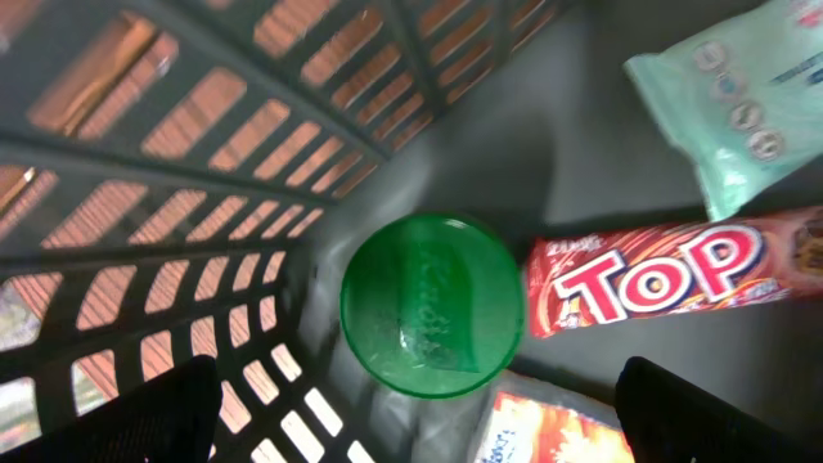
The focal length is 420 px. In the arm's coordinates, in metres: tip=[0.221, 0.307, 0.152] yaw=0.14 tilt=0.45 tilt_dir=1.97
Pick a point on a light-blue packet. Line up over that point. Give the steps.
Light-blue packet: pixel (729, 85)
Spot straight below the gripper: (429, 328)
Gap right in the image ≈ 0.130 m
Gap up in the image ≈ 0.099 m
Image right, in the arm's axes = (cos(yaw), sin(yaw)) = (cos(0.14), sin(0.14)) = (0.990, 0.140)
Image up, in the arm's axes = (-sin(yaw), cos(yaw)) = (-0.140, 0.990)
Move = gap right × image right + gap up × image up = 0.130 × (0.990, 0.140) + 0.099 × (-0.140, 0.990) = (0.115, 0.116) m
New position = tip + move = (0.221, 0.307) + (0.115, 0.116) = (0.336, 0.423) m
Length of the move = √(0.115² + 0.116²) = 0.163 m
Lined up already (within 0.02 m)? 0.163 ≥ 0.02, so no
